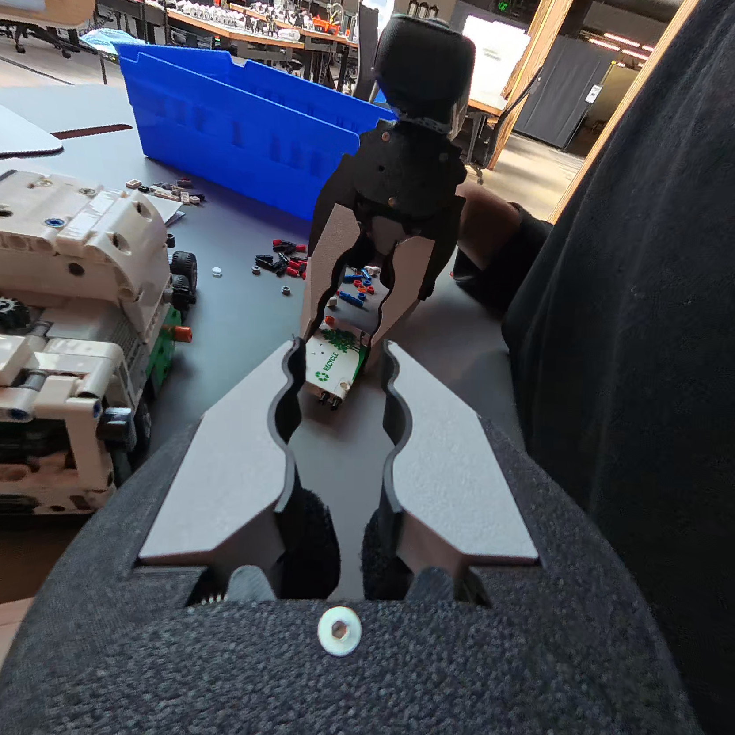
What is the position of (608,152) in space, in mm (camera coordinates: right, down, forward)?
(149, -134, 241)

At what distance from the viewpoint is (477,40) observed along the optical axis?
3.215 m

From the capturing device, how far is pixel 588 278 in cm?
22.8

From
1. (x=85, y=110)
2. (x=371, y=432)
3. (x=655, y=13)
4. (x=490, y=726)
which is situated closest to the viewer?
(x=490, y=726)

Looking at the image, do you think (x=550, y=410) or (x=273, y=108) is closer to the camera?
(x=550, y=410)

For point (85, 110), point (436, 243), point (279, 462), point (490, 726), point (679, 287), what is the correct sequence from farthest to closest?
point (85, 110) > point (436, 243) > point (679, 287) > point (279, 462) > point (490, 726)

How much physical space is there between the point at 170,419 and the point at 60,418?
8.8 centimetres

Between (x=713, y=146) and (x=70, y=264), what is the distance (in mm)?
268

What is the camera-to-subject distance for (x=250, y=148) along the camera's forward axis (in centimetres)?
39.2

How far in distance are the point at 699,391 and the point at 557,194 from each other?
515.2 centimetres

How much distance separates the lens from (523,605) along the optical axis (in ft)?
0.184

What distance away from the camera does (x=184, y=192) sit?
39.0 cm

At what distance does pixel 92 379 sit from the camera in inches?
4.45

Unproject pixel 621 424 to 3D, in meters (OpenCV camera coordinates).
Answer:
(0.124, 0.029, 0.183)

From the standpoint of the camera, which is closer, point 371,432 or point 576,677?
point 576,677

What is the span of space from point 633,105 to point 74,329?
1.046 ft

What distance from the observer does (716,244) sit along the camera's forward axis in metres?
0.158

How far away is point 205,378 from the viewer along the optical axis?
0.219 meters

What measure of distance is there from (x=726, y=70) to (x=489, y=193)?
162 mm

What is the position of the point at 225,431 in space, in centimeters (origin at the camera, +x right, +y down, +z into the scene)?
(-3.7, 1.6, 8.7)

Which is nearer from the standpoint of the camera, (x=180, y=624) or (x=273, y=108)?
(x=180, y=624)

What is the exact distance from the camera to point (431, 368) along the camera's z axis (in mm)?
292

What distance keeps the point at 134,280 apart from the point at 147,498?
0.353 feet
